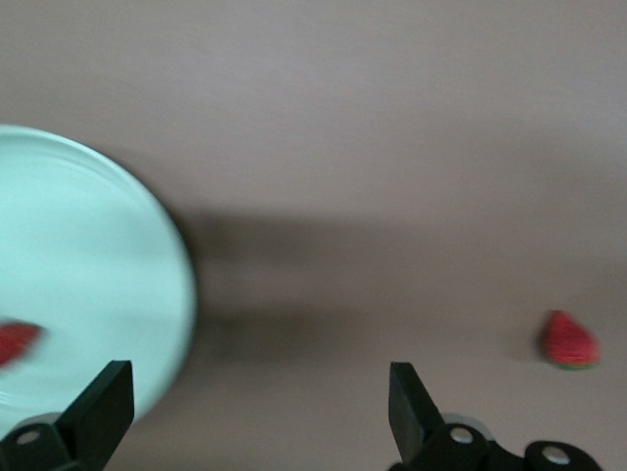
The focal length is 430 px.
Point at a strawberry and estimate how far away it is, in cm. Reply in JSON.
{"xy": [569, 338], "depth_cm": 29.0}
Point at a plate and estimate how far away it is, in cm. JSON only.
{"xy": [50, 247], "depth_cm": 27.2}
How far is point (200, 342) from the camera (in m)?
0.290
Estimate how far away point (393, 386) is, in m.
0.142
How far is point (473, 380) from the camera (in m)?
0.307
